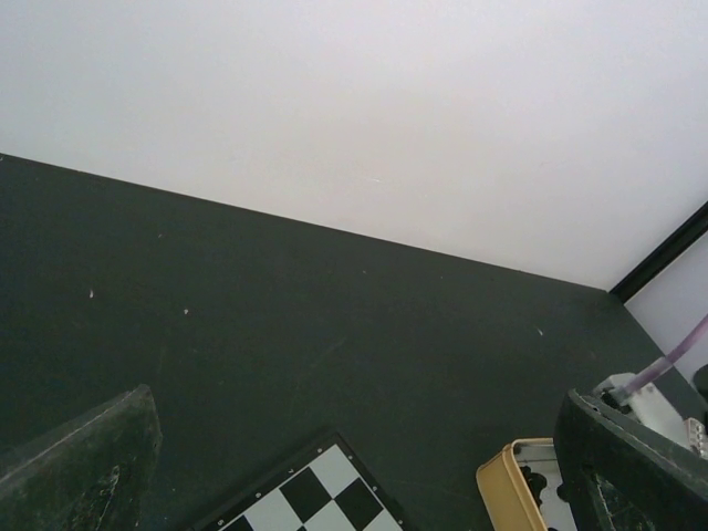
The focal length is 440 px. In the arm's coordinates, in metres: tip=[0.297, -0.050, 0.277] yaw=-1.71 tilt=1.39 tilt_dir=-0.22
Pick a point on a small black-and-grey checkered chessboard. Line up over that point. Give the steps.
Small black-and-grey checkered chessboard: at (325, 491)
Going straight down, the gripper lands: below the image
Gap right in the image ≈ 0.078 m
Gap up in the image ≈ 0.109 m
Image right, in the arm's axes = (cos(yaw), sin(yaw)) = (cos(-1.71), sin(-1.71)) = (-0.139, -0.990)
Image up, in the arm's axes = (-sin(yaw), cos(yaw)) = (0.990, -0.139)
Move = gap right × image right + gap up × image up = 0.078 × (-0.139, -0.990) + 0.109 × (0.990, -0.139) = (0.097, -0.092) m
Target = tip + move = (0.297, -0.050) + (0.097, -0.092) = (0.394, -0.142) m
Distance to move = √(0.097² + (-0.092)²) = 0.134 m
Already lined up (within 0.02 m)? 0.134 ≥ 0.02, so no
